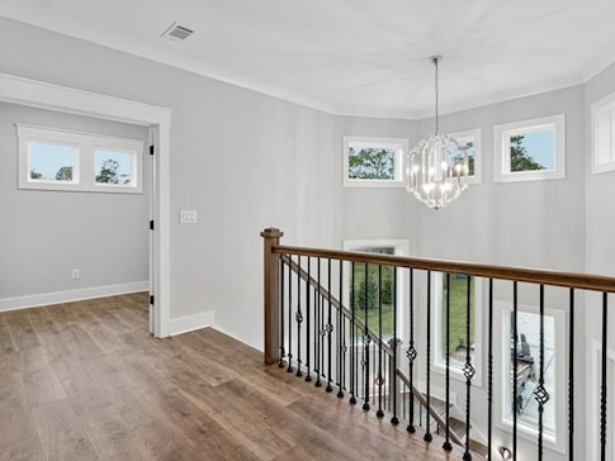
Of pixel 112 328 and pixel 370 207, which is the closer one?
pixel 112 328

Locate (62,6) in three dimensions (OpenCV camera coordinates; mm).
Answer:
(-1783, -1631, 2606)

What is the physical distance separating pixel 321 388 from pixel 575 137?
161 inches

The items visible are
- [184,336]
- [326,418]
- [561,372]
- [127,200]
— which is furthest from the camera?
[127,200]

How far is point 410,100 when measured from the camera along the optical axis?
5034mm

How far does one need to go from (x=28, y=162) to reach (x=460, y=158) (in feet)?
16.9

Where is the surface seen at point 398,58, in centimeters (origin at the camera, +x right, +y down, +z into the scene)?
(90, -170, 359)

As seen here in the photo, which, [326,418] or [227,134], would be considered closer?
[326,418]

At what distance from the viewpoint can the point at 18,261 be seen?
445 cm

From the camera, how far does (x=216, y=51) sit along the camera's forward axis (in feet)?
11.0

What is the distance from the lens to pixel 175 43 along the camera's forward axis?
10.5 feet

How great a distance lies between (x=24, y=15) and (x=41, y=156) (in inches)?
97.9

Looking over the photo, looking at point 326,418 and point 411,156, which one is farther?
point 411,156

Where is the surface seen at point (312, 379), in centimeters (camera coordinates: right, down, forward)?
(3, 107, 268)

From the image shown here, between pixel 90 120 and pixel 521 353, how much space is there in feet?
21.8

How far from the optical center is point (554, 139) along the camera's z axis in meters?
4.48

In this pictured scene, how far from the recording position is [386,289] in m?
5.95

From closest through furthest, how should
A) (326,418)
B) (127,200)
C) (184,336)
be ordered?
(326,418) < (184,336) < (127,200)

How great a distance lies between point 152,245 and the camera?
11.5ft

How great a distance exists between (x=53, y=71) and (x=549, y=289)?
5600 millimetres

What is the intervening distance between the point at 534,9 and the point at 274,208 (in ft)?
10.1

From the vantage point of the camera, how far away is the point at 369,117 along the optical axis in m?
5.55

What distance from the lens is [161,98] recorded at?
3.40 meters
